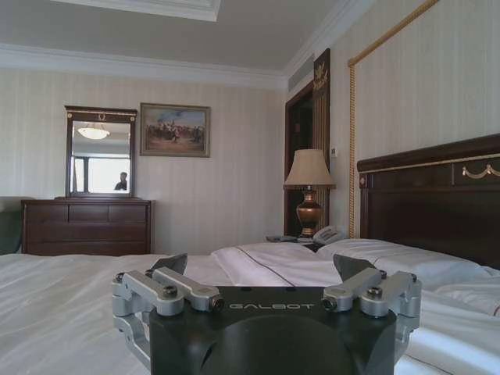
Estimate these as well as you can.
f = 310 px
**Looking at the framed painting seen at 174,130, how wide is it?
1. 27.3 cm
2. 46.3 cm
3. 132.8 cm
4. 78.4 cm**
4

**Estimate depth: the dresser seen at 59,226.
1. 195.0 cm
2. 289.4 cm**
2

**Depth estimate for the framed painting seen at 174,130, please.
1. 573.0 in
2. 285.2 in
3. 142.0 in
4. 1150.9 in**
3

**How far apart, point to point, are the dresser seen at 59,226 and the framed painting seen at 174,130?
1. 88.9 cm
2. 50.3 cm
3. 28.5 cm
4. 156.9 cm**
4

